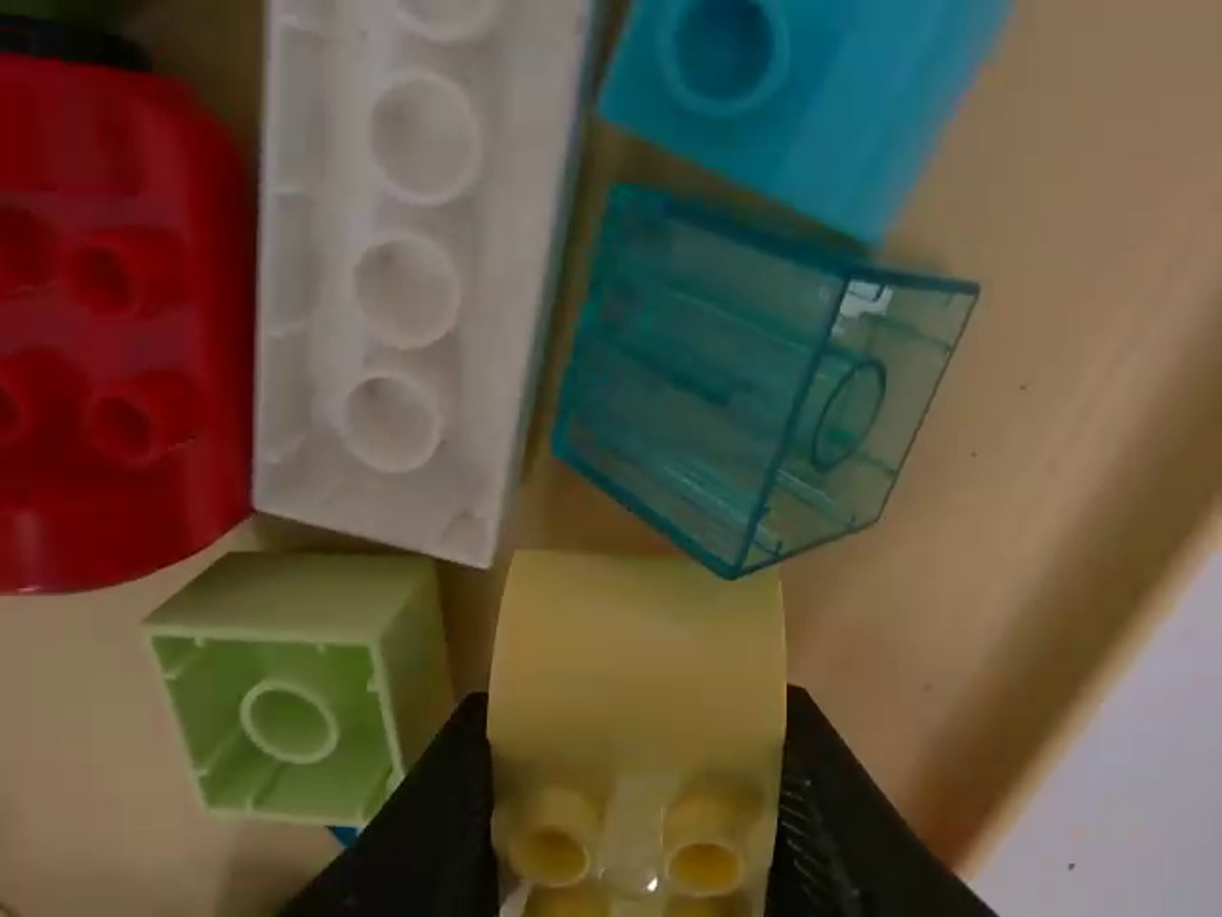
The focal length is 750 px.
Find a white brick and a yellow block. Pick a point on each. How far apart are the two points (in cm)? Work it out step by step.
White brick: at (398, 268), depth ≈ 8.2 cm
Yellow block: at (636, 660), depth ≈ 7.9 cm
Offset across the image ≈ 5.0 cm
Depth offset = 8.2 - 7.9 = 0.3 cm
Total distance = √(offset across the image² + depth offset²) = √(5.0² + 0.3²) = 5.0 cm
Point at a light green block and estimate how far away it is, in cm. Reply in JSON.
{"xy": [306, 698], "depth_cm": 9.4}
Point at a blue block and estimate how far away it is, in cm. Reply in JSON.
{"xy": [802, 86], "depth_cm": 5.7}
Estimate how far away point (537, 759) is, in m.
0.08
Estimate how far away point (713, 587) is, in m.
0.09
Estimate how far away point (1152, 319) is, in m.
0.09
